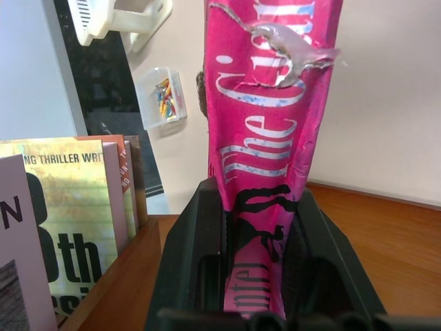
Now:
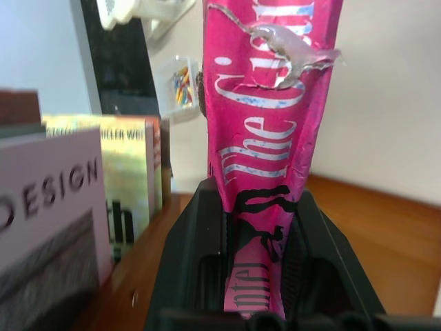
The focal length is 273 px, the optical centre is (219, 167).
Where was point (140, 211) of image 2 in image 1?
[106, 244]
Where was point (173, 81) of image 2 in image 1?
[156, 94]
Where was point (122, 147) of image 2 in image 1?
[79, 172]
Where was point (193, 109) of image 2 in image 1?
[178, 122]
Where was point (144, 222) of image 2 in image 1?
[111, 255]
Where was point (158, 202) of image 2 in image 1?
[130, 229]
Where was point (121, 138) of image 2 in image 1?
[76, 162]
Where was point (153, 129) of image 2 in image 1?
[117, 149]
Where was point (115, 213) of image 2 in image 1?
[78, 249]
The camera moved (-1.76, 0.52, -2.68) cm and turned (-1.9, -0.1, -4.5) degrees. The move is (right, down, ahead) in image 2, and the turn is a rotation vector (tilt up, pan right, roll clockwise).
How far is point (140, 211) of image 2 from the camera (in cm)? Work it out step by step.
Same point in image 1: (106, 244)
Lens distortion: small
With the camera's turn undone = (106, 244) rotated by (1.9, 0.1, 4.5) degrees = (102, 225)
Disparity in x = 102 − 140 = -38 px
Pixels from centre = 102 − 219 = -117 px
Depth = (focal length × move right − pixels from centre × move ahead) ÷ disparity = (273 × (-1.76) − (-117) × (-2.68)) ÷ (-38) = (-480.48 − 313.56) ÷ (-38) = -794.04 ÷ (-38) = 20.9 cm
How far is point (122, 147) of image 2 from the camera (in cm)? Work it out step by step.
Same point in image 1: (79, 172)
Lens distortion: small
With the camera's turn undone = (79, 172) rotated by (1.9, 0.1, 4.5) degrees = (80, 152)
Disparity in x = 80 − 122 = -42 px
Pixels from centre = 80 − 219 = -139 px
Depth = (focal length × move right − pixels from centre × move ahead) ÷ disparity = (273 × (-1.76) − (-139) × (-2.68)) ÷ (-42) = (-480.48 − 372.52) ÷ (-42) = -853 ÷ (-42) = 20.3 cm
